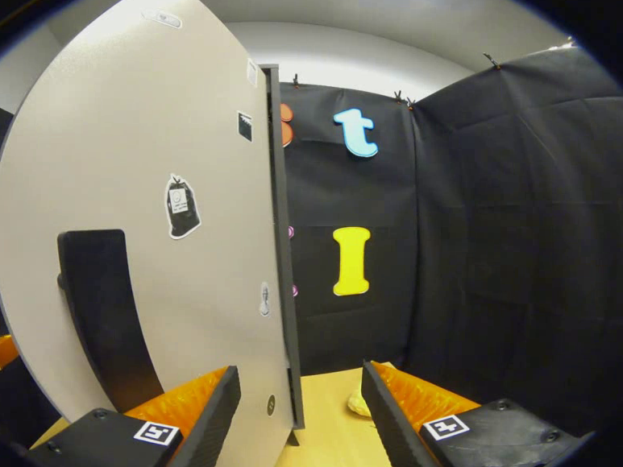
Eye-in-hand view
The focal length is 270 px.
**Question:** i need the depth for the surface at column 445, row 306
(A) 157.6 centimetres (B) 90.1 centimetres
**Answer:** (B) 90.1 centimetres

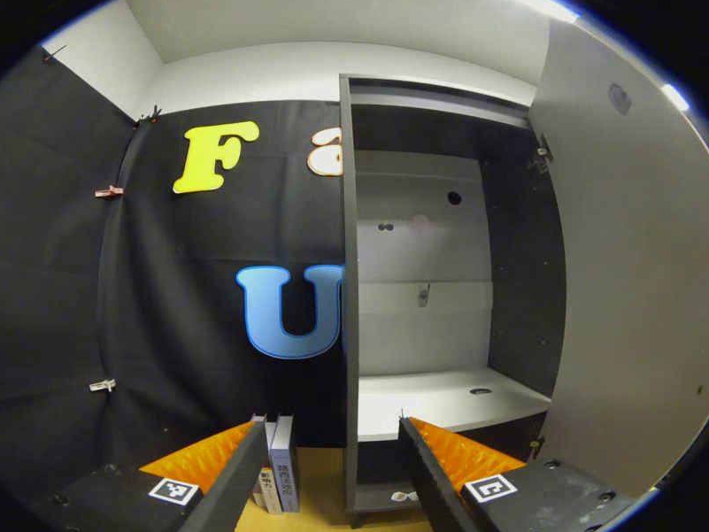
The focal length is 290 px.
**Question:** i need the depth for the surface at column 119, row 219
(A) 45.9 centimetres (B) 20.6 centimetres (C) 68.5 centimetres (D) 30.7 centimetres
**Answer:** (C) 68.5 centimetres

